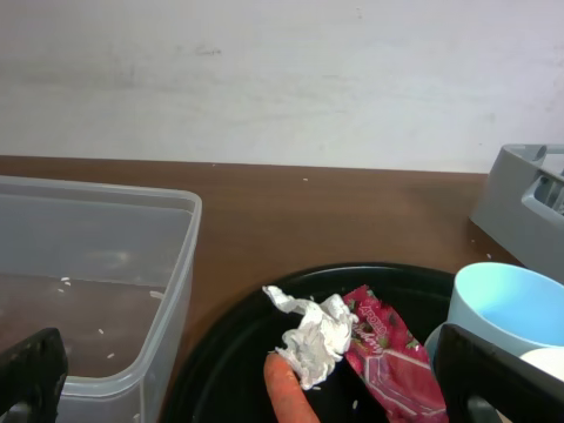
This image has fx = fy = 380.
How far away does the spot at (477,293) sit from the point where this was shot? In centimeters, please. Roughly 27.9 cm.
Could you estimate how far the spot at (28,360) is from the camera? In centimeters, please. Roughly 7.6 cm.
Checking: how far is the spot at (554,391) from my camera right now? In centimeters, please. Roughly 6.5 cm.
Estimate depth: the spot at (46,46). In centimeters, please. Roughly 50.8 cm.
How far do you reckon the spot at (424,176) is from the spot at (138,303)? In centimeters, please. Roughly 50.4 cm.
